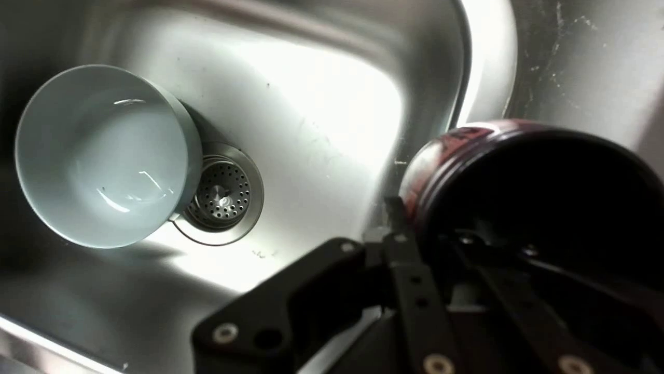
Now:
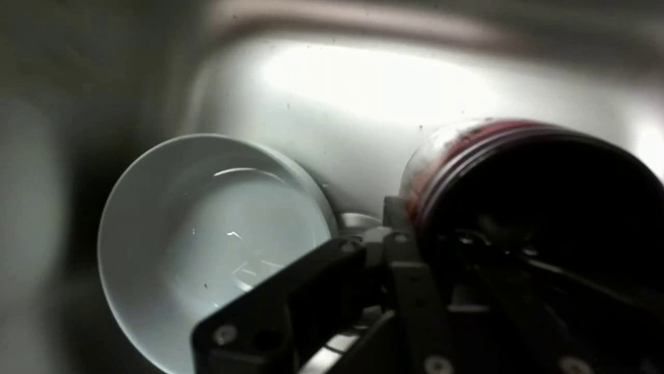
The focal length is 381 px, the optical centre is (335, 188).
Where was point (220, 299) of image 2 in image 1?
[113, 198]
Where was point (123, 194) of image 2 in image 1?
[39, 103]
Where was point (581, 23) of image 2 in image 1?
[371, 26]
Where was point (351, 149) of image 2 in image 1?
[222, 95]
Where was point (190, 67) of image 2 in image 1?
[106, 18]
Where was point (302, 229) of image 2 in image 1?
[180, 150]
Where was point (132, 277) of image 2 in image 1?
[40, 167]
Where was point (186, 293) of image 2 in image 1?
[86, 190]
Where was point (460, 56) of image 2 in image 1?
[299, 38]
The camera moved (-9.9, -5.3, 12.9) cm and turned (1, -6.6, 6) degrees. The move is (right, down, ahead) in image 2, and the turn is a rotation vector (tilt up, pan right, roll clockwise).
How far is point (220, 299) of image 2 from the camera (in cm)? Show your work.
Match in image 1: (113, 198)
Lens distortion: small
With the camera's turn undone = (113, 198) rotated by (-1, 6.6, -6) degrees = (170, 224)
Disparity in y = 224 - 299 = -75 px
Pixels from centre = 224 - 188 = 36 px
Depth = (focal length × move down - pixels from centre × move ahead) / disparity = (381 × (-5.3) - 36 × 12.9) / (-75) = (-2019.3 - 464.4) / (-75) = -2483.7 / (-75) = 33.1 cm
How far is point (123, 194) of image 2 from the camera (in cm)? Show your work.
Match in image 1: (39, 103)
Lens distortion: small
With the camera's turn undone = (39, 103) rotated by (-1, 6.6, -6) degrees = (98, 143)
Disparity in y = 143 - 194 = -51 px
Pixels from centre = 143 - 188 = -45 px
Depth = (focal length × move down - pixels from centre × move ahead) / disparity = (381 × (-5.3) - (-45) × 12.9) / (-51) = (-2019.3 - (-580.5)) / (-51) = -1438.8 / (-51) = 28.2 cm
